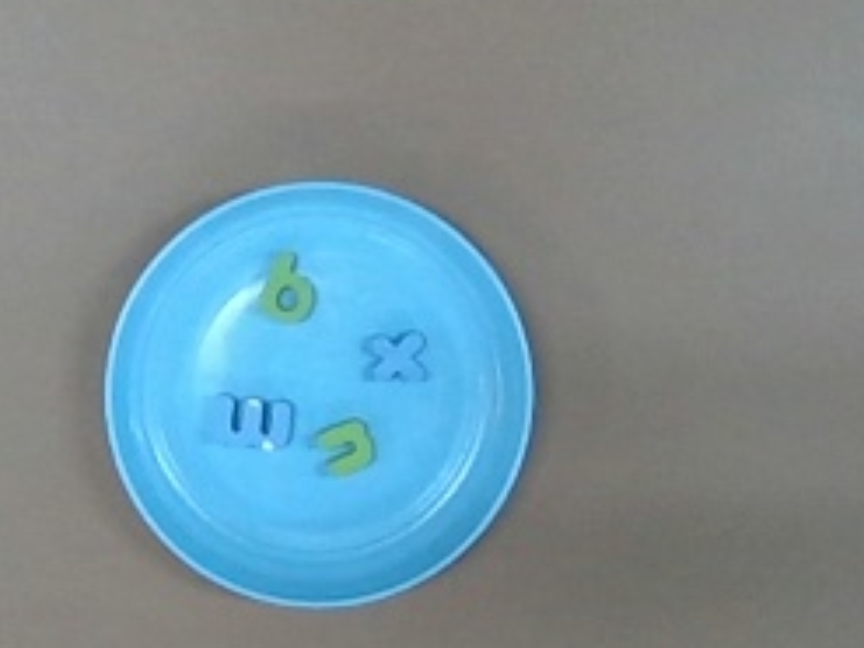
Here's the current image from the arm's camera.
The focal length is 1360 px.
1. check: width of the blue plate near (320,369) < 300 millimetres?
yes
2. What is the depth value of the blue plate near (320,369)?
651 millimetres
